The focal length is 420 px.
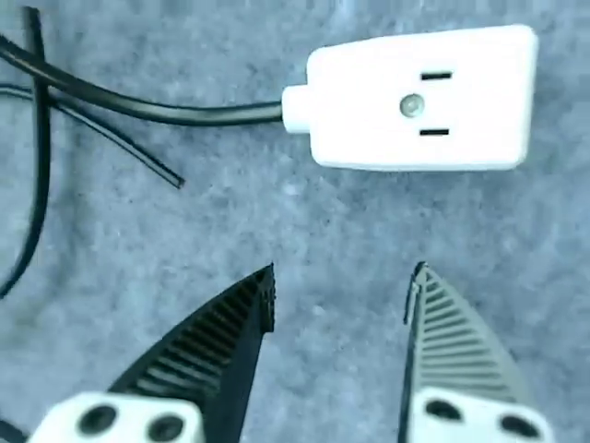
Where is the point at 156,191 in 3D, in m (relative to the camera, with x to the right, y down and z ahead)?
(-0.043, -0.009, 0.130)

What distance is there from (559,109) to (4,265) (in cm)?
17.9

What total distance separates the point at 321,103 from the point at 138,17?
58mm

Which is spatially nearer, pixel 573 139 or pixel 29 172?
pixel 573 139

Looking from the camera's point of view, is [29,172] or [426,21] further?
[29,172]

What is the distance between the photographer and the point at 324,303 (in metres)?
0.136

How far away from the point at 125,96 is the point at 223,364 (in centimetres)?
7.8

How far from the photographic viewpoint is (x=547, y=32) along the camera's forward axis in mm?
105

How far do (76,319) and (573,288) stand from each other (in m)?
0.163

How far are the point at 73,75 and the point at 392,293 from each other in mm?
116

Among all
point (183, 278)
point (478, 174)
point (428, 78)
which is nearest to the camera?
point (428, 78)

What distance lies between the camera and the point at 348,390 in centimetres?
14.5

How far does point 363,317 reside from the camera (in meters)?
0.136

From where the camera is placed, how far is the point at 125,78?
0.395 ft

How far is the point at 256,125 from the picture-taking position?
0.395ft

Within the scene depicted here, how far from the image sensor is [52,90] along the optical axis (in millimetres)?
122

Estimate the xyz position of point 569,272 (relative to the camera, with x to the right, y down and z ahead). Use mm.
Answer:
(81, 15, 124)

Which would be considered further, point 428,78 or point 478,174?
point 478,174

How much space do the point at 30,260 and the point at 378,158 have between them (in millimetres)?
117

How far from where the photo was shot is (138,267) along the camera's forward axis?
13.9 cm

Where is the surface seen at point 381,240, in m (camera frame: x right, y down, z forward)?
(0.026, 0.006, 0.127)

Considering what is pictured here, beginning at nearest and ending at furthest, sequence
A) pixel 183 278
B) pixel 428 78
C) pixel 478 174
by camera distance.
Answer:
pixel 428 78
pixel 478 174
pixel 183 278

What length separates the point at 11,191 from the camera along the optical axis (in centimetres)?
13.5
